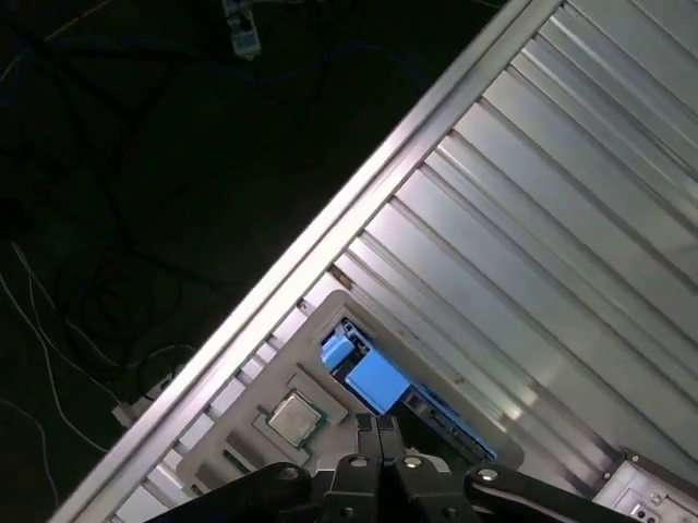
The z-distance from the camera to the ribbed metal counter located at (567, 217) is 382 millimetres.
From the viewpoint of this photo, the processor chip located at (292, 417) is 347 millimetres away.
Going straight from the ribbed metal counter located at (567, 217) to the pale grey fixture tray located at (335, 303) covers 220 millimetres.
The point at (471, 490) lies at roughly 105 millimetres from the camera.
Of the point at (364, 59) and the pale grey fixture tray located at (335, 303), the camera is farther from the point at (364, 59).
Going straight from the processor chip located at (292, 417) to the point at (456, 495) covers 272 millimetres.
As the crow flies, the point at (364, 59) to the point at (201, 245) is 711 millimetres.
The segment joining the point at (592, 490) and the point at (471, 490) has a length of 349 millimetres.
